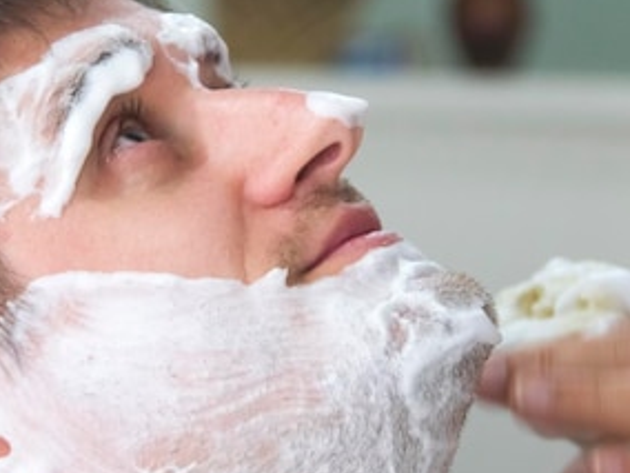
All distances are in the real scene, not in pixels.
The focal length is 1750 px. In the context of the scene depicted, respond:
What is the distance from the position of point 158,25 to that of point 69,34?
0.07 meters

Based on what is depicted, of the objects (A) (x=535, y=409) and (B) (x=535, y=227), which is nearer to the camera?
(A) (x=535, y=409)

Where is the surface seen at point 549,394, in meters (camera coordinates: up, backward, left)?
(-0.09, -0.97, -0.13)

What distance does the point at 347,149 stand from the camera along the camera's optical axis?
1.18m

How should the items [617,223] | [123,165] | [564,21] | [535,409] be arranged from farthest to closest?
[564,21]
[617,223]
[123,165]
[535,409]

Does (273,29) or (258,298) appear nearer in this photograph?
(258,298)

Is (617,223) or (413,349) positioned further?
(617,223)

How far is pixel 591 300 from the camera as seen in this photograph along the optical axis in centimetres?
122

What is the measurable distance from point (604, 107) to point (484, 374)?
6.85 ft

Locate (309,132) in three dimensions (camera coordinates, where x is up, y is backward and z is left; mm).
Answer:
(70, -1167, 4)

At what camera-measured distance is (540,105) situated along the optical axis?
3.22 m

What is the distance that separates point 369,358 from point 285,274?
3.1 inches

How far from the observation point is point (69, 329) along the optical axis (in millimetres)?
1121

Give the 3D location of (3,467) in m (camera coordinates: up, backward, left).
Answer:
(-0.15, -1.14, 0.20)

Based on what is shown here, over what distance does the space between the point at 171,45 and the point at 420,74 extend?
2460 millimetres

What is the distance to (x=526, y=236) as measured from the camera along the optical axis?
3.19 metres

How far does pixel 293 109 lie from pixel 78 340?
213mm

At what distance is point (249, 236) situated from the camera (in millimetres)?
1149

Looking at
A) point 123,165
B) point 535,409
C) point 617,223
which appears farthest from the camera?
point 617,223

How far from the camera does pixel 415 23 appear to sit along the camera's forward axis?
157 inches

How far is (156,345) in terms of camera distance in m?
1.11

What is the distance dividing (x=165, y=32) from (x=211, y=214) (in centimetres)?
16

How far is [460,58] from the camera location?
144 inches
